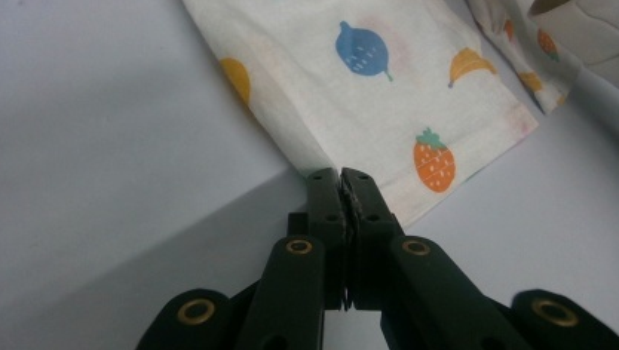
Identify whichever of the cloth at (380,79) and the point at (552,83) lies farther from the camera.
point at (552,83)
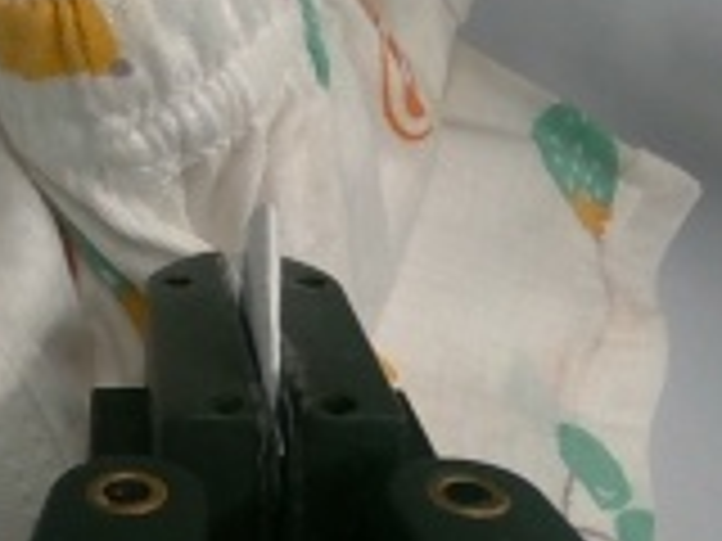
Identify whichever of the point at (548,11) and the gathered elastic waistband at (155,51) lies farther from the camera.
point at (548,11)
